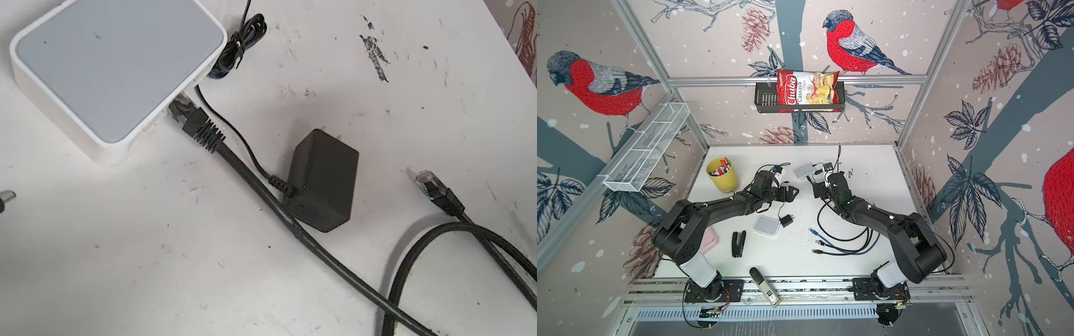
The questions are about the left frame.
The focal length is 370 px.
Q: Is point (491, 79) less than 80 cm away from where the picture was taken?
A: yes
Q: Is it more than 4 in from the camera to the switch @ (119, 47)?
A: yes
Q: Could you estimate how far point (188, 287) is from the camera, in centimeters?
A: It's about 18.3 cm away.
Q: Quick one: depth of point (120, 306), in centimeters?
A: Approximately 15.9 cm.
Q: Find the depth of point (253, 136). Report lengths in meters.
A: 0.252 m, roughly.
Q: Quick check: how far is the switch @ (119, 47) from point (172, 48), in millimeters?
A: Best guess: 29 mm.
